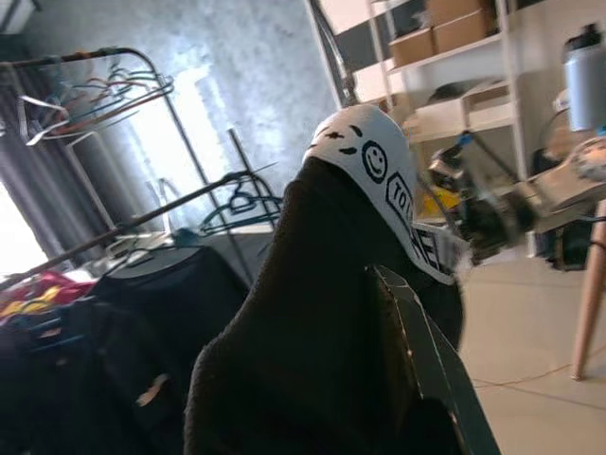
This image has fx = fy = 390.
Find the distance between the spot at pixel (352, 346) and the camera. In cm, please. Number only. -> 9.0
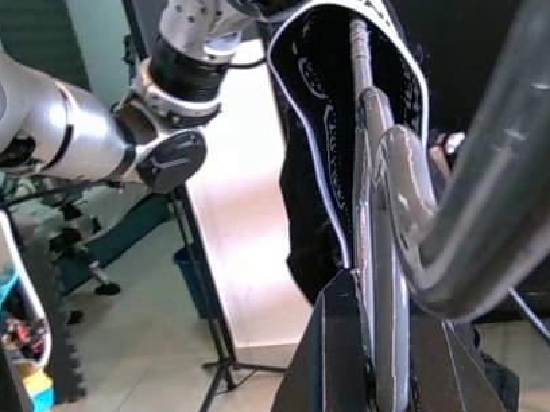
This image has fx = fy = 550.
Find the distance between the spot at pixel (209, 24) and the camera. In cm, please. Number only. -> 35.6
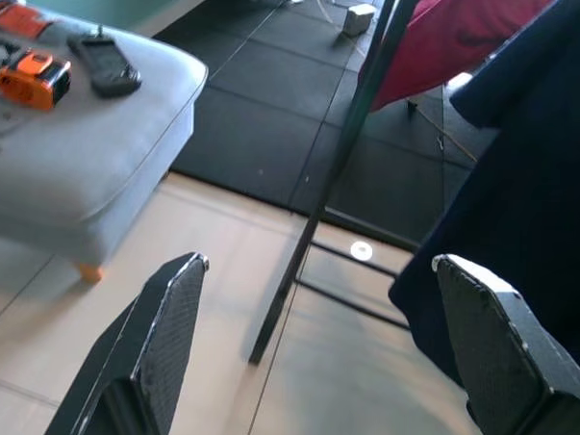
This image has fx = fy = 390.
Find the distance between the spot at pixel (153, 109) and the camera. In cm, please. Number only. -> 73.2
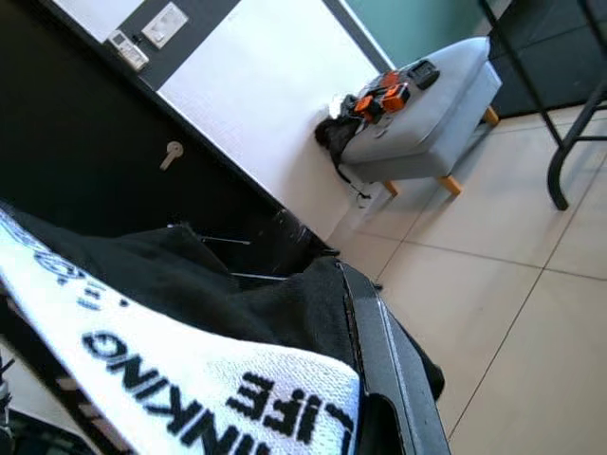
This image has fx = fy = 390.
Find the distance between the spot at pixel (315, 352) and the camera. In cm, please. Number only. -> 7.4
